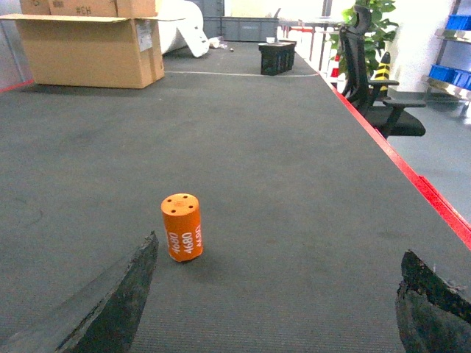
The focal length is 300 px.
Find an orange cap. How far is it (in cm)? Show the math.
Pixel: (180, 207)
Endpoints: (179, 193), (184, 261)
Apparent span = sqrt((184 - 179)^2 + (261 - 193)^2) = 68 px
Actual span: about 8.7 cm
Distance from the camera = focal length * actual span / apparent span = 300 * 8.7 / 68 = 38.4 cm
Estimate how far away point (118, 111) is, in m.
0.921
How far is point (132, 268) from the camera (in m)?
0.083
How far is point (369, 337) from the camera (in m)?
0.303
